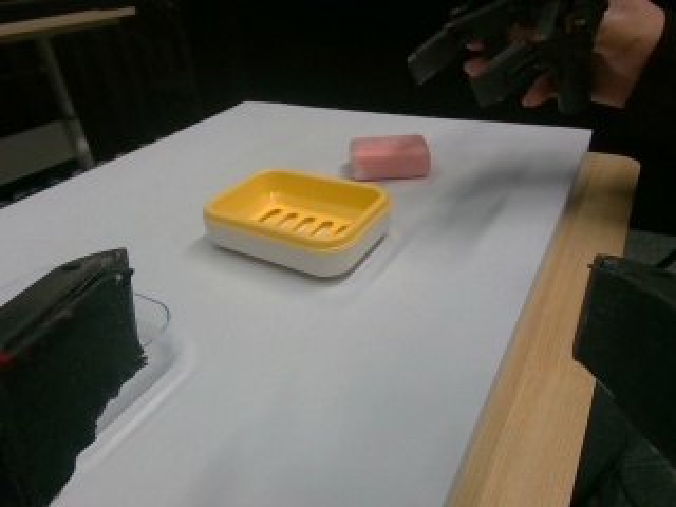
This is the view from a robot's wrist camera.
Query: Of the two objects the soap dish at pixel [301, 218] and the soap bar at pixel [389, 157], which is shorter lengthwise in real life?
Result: The soap bar.
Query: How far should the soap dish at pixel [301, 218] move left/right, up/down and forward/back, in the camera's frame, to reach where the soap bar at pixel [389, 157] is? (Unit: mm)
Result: Right: 83 millimetres, up: 63 millimetres, forward: 56 millimetres.
